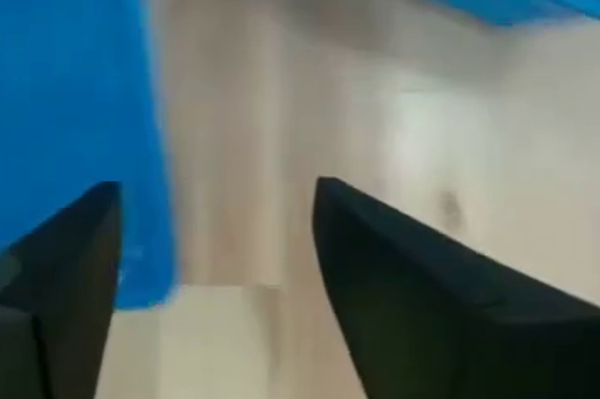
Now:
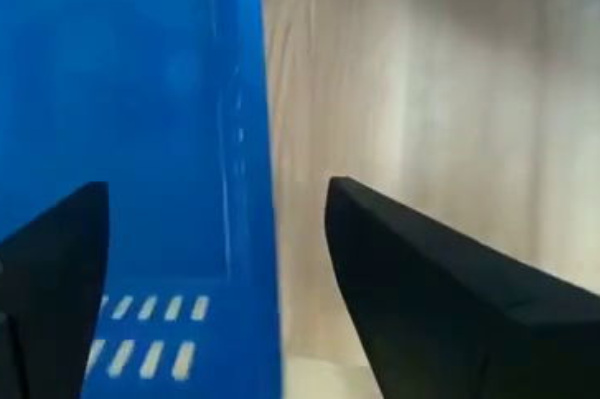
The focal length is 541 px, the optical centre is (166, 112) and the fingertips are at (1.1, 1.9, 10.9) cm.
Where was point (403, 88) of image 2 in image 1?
[274, 81]
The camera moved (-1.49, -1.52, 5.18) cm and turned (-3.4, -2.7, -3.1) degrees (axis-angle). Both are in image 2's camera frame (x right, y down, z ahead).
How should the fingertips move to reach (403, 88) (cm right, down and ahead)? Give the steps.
Match in image 1: (274, 81)
Lens distortion: small
Corrected for the turn = (274, 81) rotated by (3.4, 2.7, 3.1) degrees = (304, 55)
Parallax in x = 304 − 403 = -99 px
Pixels from centre = 304 − 166 = 138 px
Depth = (focal length × move right − pixels from centre × move ahead) / parallax = (541 × (-1.49) − 138 × 5.18) / (-99) = (-806.09 − 714.84) / (-99) = -1520.93 / (-99) = 15.4 cm
Right of the camera = (x − centre x) × depth / focal length = (403 − 166) × 15.4 / 541 = 6.7 cm
Down from the camera = (y − centre y) × depth / focal length = (88 − 112) × 15.4 / 541 = -0.7 cm
Offset = (right, down, depth) − fingertips = (6.7, -0.7, 15.4) − (1.1, 1.9, 10.9) = (5.6, -2.6, 4.5) cm
Between the fingers? no
